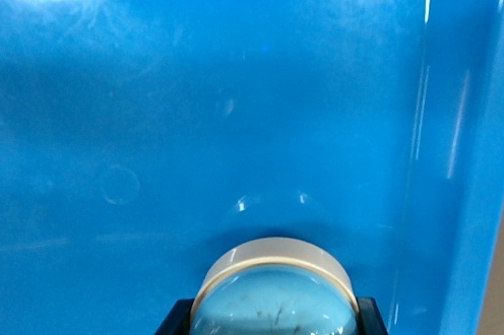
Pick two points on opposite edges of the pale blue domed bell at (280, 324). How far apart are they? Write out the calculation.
Physical size ≈ 5.5 cm
Edges: (190, 324), (357, 324)
Apparent size = 357 − 190 = 167 px
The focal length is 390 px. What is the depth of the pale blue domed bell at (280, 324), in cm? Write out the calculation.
Depth = focal length × physical size / apparent size = 390 × 5.5 / 167 = 12.8 cm
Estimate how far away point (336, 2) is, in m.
0.13
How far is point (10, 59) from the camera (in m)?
0.14
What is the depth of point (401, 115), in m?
0.15
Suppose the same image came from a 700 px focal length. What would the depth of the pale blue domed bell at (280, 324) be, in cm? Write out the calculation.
Depth = focal length × physical size / apparent size = 700 × 5.5 / 167 = 23.1 cm
